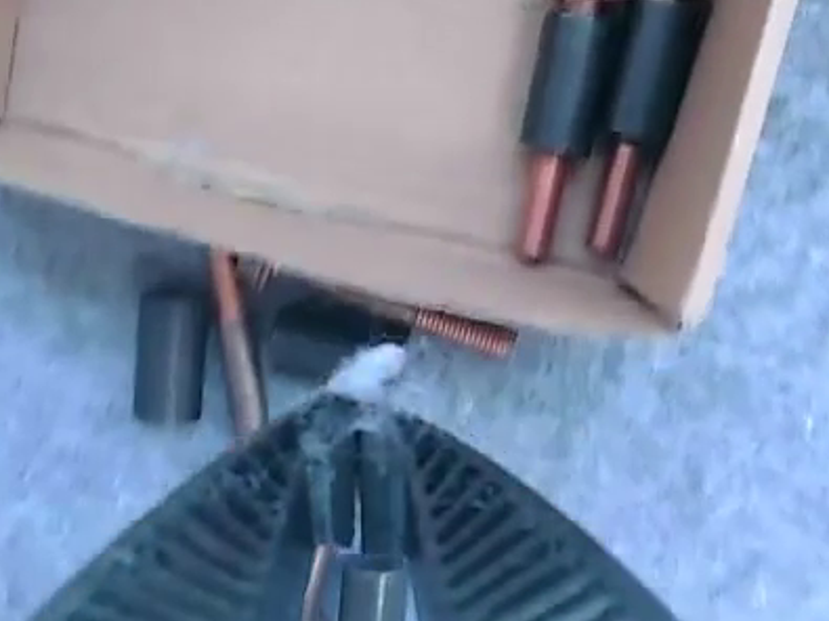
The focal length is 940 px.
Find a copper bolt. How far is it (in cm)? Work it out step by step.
Location: (626, 162)
Edges: (601, 257), (630, 143)
Apparent size = √((630 - 601)² + (257 - 143)²) = 118 px
Real size ≈ 3.0 cm
Depth = focal length × real size / apparent size = 940 × 3.0 / 118 = 23.9 cm
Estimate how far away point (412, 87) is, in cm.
25.0
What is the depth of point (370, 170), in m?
0.251
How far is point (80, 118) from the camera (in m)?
0.259
